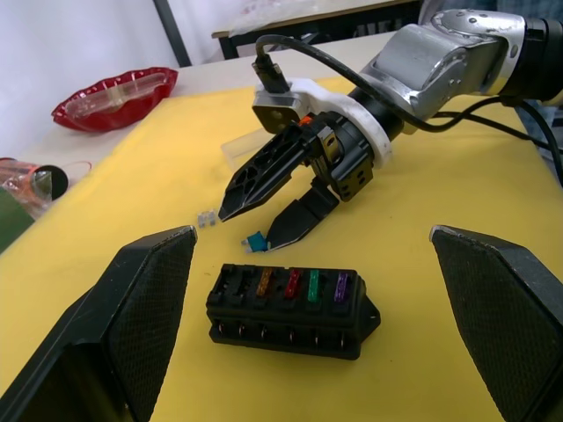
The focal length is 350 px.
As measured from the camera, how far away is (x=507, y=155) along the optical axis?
0.29m

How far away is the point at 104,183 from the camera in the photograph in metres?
0.43

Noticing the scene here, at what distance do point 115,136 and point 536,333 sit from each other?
2.056 ft

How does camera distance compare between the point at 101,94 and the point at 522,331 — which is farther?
the point at 101,94

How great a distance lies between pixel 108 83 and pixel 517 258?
79.4 cm

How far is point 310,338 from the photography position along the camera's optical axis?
0.19m

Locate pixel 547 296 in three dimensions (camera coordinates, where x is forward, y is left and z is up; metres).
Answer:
(0.062, -0.047, -0.015)

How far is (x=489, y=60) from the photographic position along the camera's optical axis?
25.7cm

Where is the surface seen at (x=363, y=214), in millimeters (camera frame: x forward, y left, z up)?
(278, -62, -2)

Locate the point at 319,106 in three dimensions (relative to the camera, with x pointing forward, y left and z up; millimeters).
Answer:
(258, -25, 78)

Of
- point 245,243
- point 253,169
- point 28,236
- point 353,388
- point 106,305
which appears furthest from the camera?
point 28,236

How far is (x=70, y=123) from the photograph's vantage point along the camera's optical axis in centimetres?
57.6

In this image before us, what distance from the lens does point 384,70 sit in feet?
0.84

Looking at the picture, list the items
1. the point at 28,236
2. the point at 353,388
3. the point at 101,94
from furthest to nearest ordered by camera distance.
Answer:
the point at 101,94
the point at 28,236
the point at 353,388

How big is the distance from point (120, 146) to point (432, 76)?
1.394ft

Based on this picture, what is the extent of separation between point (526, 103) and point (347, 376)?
27.3 centimetres

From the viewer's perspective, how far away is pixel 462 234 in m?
0.09

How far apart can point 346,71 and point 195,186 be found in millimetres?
206

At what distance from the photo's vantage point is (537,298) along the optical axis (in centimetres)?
6.2

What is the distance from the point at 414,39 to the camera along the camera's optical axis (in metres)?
0.25

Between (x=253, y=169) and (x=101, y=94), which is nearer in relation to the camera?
(x=253, y=169)

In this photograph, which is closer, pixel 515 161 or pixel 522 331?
pixel 522 331

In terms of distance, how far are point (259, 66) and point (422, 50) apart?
0.12 m
